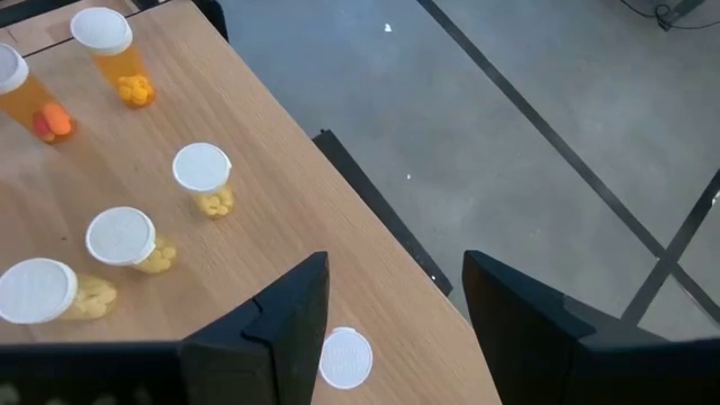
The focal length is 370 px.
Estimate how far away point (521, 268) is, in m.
1.41
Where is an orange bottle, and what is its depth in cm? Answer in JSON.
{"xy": [28, 102], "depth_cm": 19.2}
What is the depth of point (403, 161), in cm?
142.4
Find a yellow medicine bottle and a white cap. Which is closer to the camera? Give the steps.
Yellow medicine bottle: at (101, 29), depth ≈ 18.9 cm
White cap: at (38, 282), depth ≈ 14.8 cm
Compare the depths: 14.8 < 18.9
Closer to the camera: white cap
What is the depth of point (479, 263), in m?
0.09
